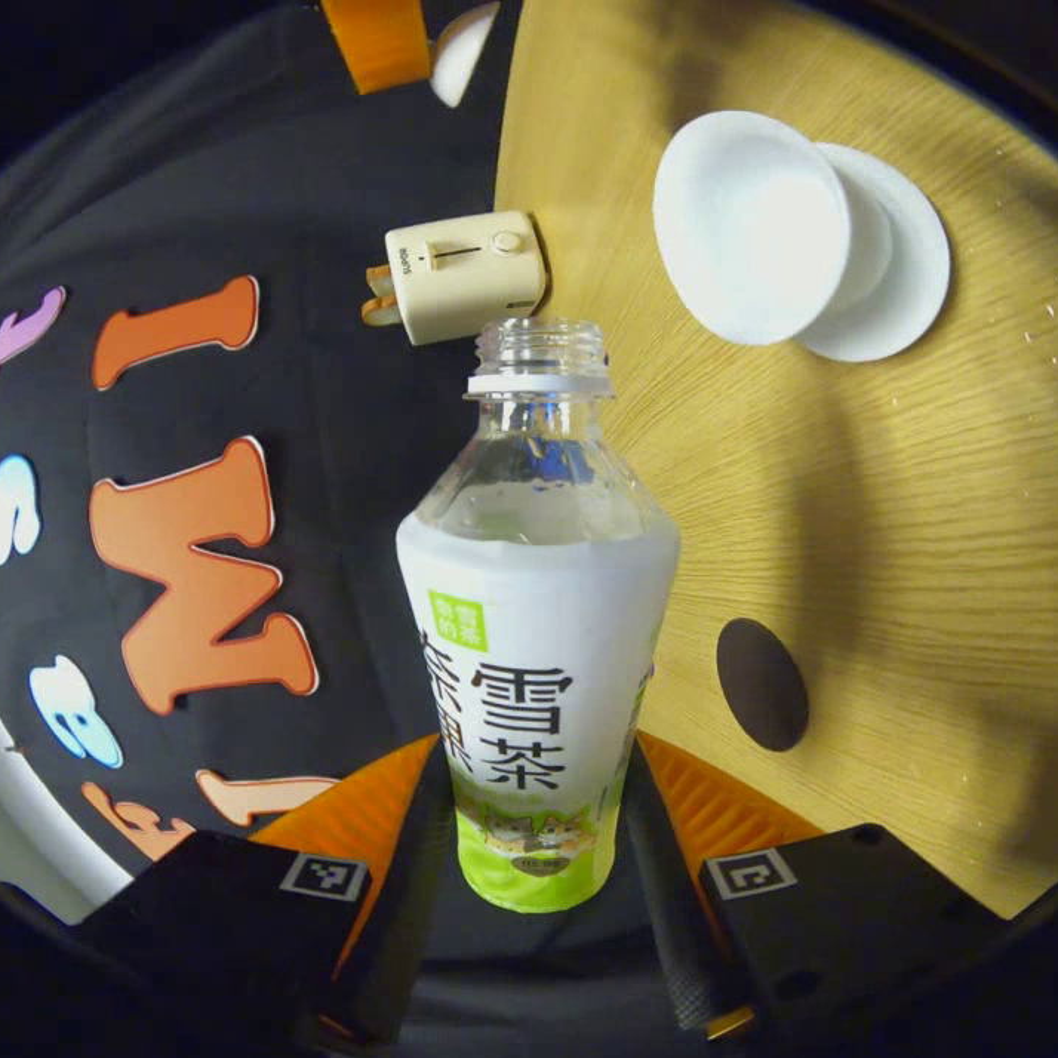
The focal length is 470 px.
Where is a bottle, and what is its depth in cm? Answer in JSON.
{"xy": [535, 543], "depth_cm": 7.8}
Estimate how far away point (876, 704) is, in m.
0.16
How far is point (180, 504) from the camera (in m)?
0.49
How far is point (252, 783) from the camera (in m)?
0.50
